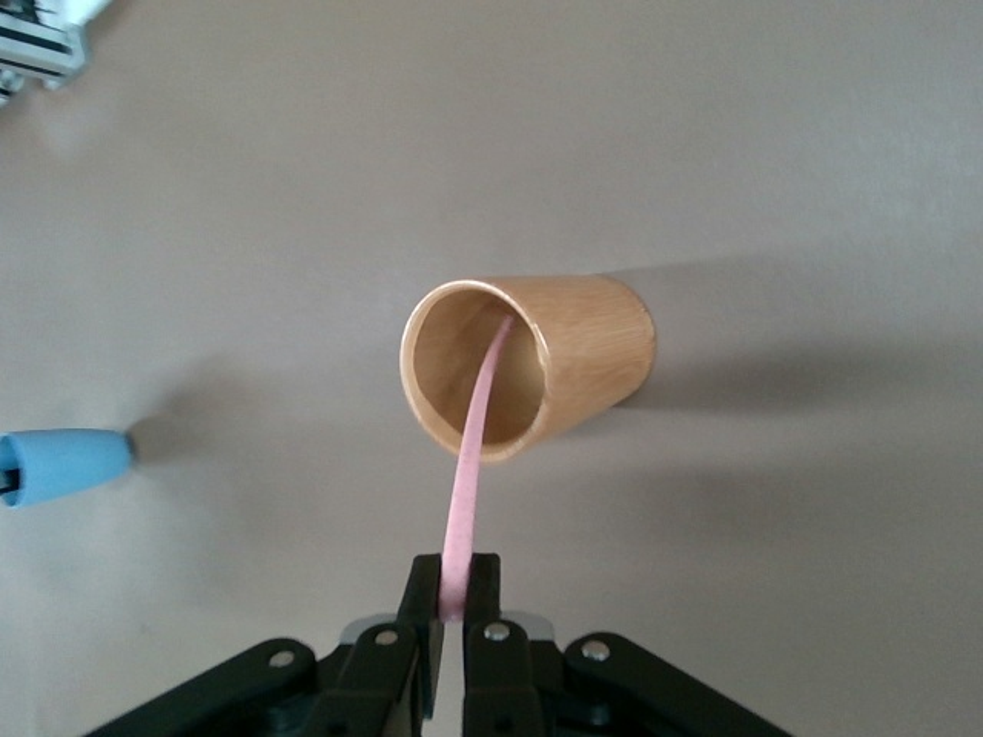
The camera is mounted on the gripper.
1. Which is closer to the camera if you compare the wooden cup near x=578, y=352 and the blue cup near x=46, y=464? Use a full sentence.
Checking the wooden cup near x=578, y=352 against the blue cup near x=46, y=464, the one with less depth is the wooden cup.
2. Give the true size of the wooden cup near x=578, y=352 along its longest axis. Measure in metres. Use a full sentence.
At its longest, the wooden cup near x=578, y=352 measures roughly 0.136 metres.
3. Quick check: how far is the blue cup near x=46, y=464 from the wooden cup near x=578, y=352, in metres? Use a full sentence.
The actual distance between the blue cup near x=46, y=464 and the wooden cup near x=578, y=352 is close to 0.593 metres.
